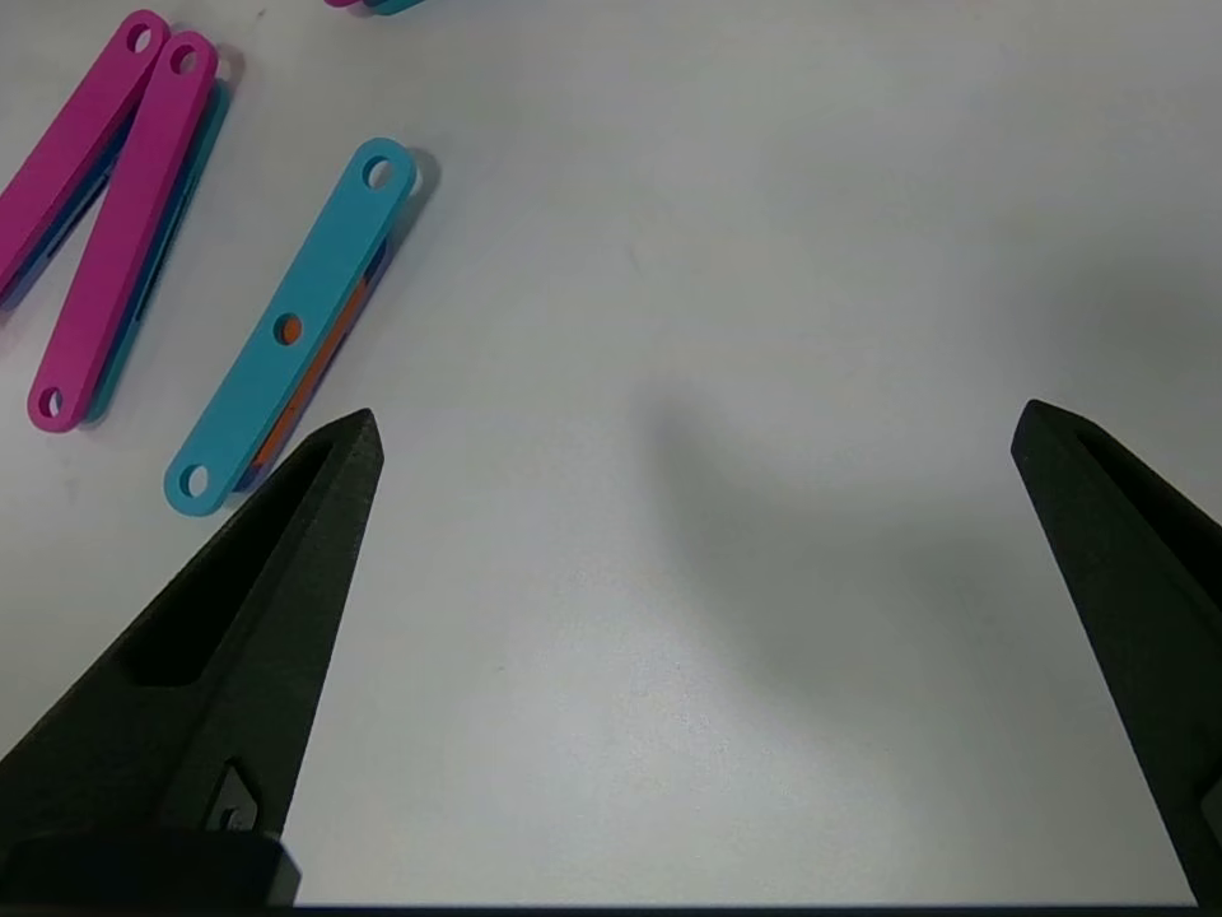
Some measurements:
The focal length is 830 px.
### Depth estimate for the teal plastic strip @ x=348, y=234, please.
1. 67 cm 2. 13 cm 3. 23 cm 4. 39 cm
3

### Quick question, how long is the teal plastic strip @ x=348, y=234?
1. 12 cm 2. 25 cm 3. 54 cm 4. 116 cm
1

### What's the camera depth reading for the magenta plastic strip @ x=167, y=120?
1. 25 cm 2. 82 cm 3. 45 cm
1

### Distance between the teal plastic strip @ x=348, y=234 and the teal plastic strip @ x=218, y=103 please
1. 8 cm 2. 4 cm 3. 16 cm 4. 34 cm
1

